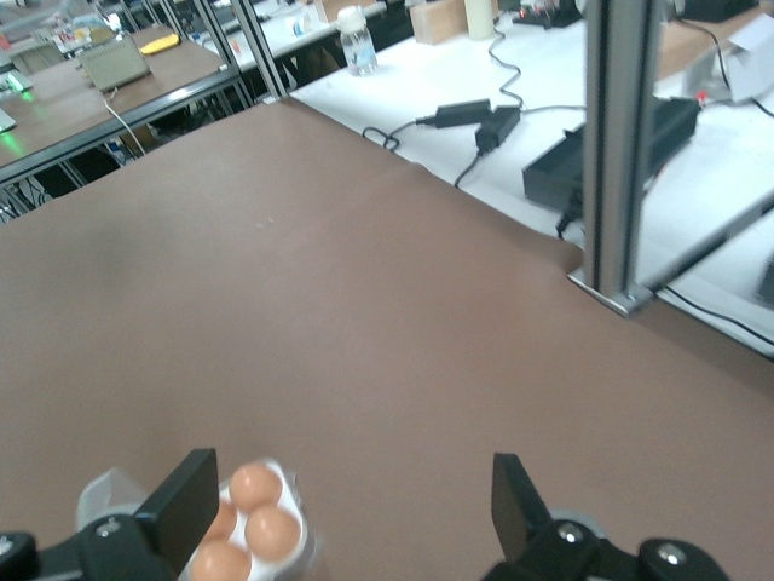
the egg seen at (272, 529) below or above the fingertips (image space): below
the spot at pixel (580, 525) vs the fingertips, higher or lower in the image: lower
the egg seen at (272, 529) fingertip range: 24.7 cm
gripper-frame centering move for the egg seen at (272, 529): 7.9 cm left and 14.6 cm down
